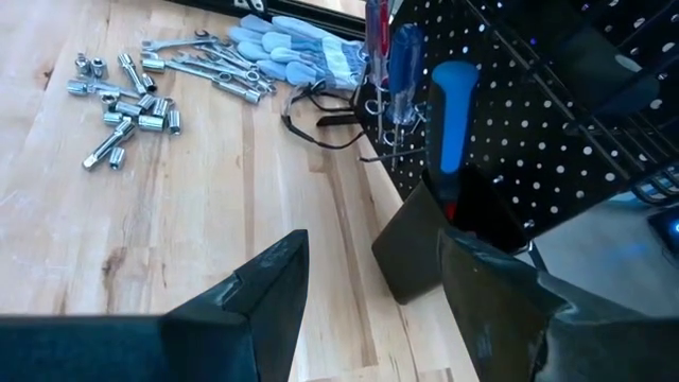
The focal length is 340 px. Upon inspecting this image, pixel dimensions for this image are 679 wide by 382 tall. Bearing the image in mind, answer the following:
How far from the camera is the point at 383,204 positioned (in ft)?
1.610

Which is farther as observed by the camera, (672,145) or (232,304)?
(672,145)

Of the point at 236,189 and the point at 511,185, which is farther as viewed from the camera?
the point at 236,189

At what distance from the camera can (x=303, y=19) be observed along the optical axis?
642mm

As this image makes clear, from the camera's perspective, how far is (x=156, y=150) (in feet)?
1.317

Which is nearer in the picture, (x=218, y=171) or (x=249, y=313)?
(x=249, y=313)

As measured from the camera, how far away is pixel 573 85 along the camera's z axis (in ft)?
0.838

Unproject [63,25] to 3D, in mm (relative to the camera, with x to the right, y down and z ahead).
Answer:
(-361, -217, 449)

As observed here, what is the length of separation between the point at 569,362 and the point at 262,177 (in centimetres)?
40.6

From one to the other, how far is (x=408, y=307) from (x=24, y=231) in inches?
15.63

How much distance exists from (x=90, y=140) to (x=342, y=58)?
1.306 feet

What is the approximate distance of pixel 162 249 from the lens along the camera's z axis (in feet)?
1.126

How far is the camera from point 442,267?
0.103m

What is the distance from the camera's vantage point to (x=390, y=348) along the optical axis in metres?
0.377

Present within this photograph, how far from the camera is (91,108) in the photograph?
39.9 centimetres

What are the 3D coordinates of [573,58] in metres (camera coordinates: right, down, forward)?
(0.176, -0.098, 0.254)

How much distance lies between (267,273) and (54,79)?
1.578 ft
